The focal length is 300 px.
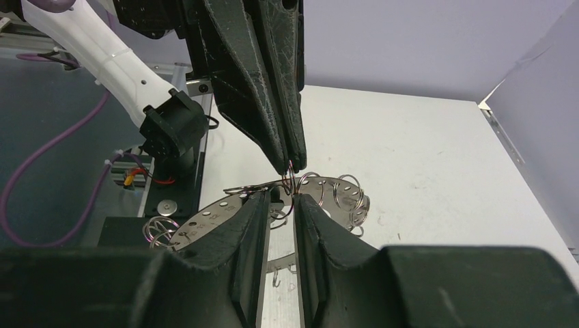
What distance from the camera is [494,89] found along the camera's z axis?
80.7cm

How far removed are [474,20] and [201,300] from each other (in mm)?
801

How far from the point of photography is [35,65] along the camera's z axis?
0.610 meters

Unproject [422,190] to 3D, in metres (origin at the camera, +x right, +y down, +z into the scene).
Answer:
(0.272, 0.055, 0.595)

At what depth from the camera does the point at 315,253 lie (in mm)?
82

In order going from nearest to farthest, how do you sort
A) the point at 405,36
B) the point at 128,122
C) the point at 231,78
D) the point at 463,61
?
the point at 231,78
the point at 128,122
the point at 405,36
the point at 463,61

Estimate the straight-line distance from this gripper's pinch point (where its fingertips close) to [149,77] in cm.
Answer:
34.4

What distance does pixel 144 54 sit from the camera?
0.672m

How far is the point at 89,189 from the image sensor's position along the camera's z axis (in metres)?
0.470

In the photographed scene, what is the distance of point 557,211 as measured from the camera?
63.4 cm

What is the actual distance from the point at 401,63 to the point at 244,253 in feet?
2.477

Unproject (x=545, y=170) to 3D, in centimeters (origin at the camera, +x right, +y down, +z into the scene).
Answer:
(59.5, 1.6, 67.6)

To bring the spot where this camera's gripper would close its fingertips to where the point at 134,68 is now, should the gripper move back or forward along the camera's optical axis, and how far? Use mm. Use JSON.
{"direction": "forward", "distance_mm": 248}

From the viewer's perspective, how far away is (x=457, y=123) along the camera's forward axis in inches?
29.54

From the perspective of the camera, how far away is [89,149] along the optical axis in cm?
51.3

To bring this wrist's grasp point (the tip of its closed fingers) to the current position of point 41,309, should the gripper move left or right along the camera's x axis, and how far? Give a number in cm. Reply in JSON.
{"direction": "left", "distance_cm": 2.2}

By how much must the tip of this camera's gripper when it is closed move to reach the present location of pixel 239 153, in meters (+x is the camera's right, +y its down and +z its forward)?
(-0.089, -0.038, 0.420)

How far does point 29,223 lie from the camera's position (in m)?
0.424

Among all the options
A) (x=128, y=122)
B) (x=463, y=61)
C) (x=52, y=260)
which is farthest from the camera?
(x=463, y=61)

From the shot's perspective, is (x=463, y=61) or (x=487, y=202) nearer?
(x=487, y=202)

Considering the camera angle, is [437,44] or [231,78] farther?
[437,44]

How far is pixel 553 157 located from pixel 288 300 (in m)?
0.674

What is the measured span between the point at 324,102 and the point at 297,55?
565 millimetres

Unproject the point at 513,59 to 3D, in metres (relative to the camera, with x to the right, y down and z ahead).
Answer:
(0.562, -0.260, 0.728)

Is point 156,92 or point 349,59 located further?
point 349,59

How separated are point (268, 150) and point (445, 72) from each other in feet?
2.540

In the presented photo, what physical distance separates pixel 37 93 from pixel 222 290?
0.715 metres
